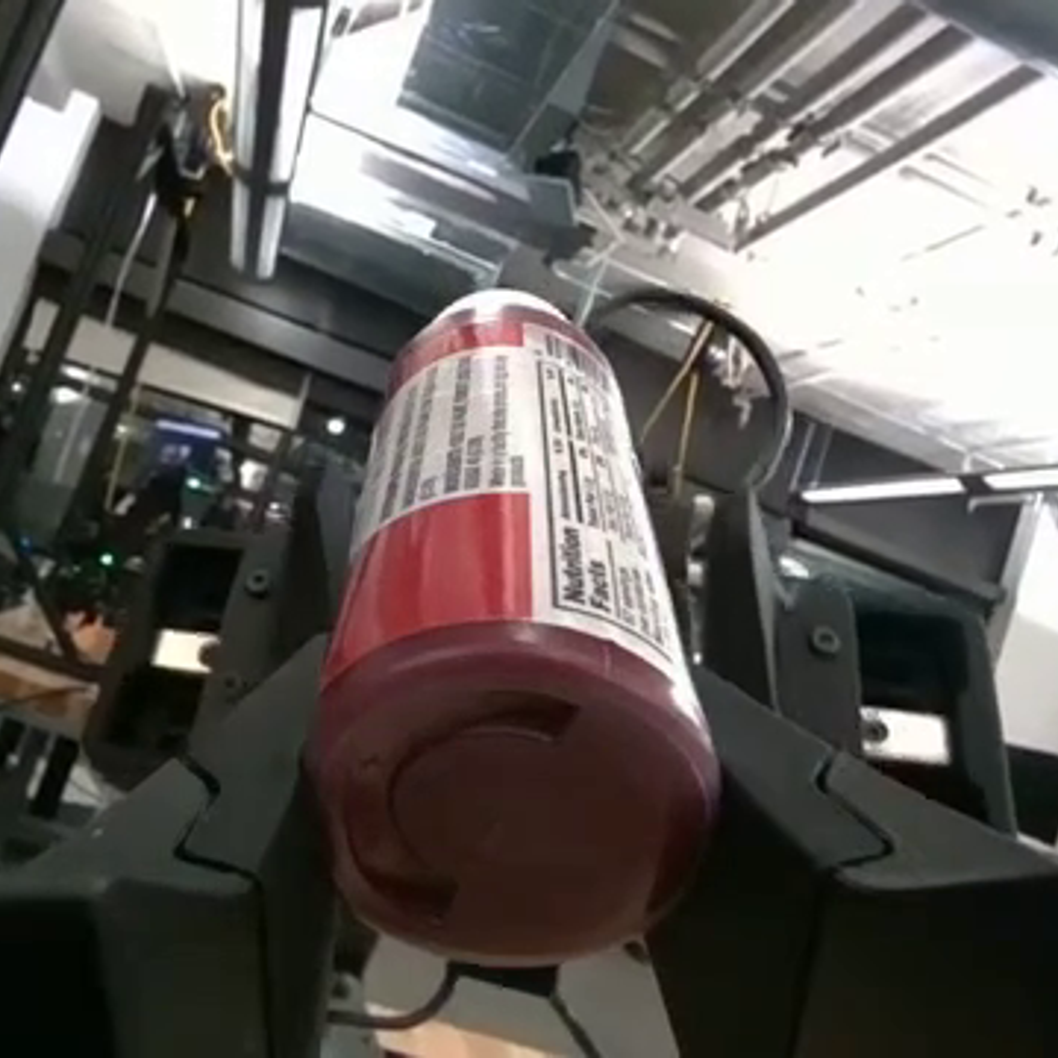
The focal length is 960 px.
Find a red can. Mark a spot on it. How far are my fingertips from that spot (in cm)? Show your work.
Where the fingertips would meet: pixel (496, 683), depth ≈ 10.9 cm
Red can: pixel (509, 745), depth ≈ 7.4 cm
Forward = object depth - fingertip depth = 7.4 - 10.9 = -3.5 cm
Right of the fingertips ≈ -0.2 cm
Down from the fingertips ≈ -0.1 cm
Distance = √(forward² + right² + down²) = √((-3.5)² + (-0.2)² + (-0.1)²) = 3.5 cm
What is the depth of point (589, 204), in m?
3.750
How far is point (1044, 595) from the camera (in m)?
4.320
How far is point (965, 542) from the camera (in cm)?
462.8
